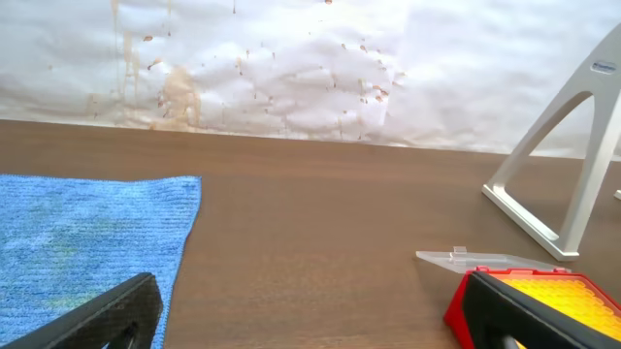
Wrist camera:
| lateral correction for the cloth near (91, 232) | left |
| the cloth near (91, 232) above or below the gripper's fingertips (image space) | above |
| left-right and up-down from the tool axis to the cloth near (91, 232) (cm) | left 24, then down 13 |
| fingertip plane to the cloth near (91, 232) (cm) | 18 |
